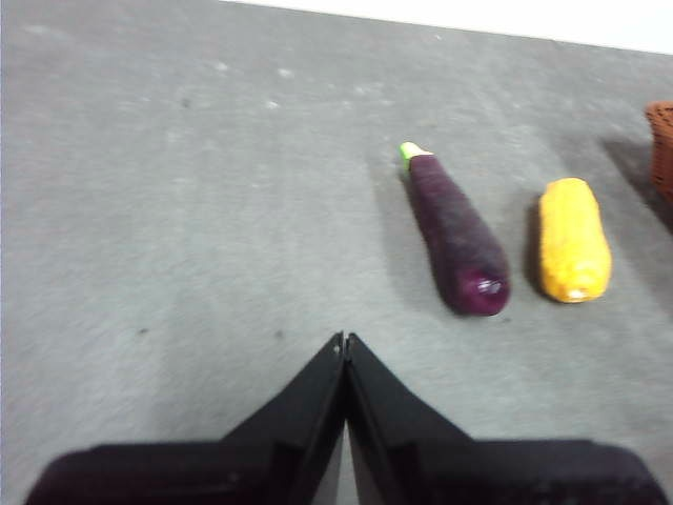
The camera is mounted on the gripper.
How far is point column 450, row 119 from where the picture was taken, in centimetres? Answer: 50.2 centimetres
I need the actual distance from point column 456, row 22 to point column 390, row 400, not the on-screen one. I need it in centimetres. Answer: 72.3 centimetres
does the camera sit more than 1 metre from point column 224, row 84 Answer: No
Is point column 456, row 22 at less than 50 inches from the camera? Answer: Yes
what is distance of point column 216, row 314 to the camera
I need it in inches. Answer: 11.0 inches
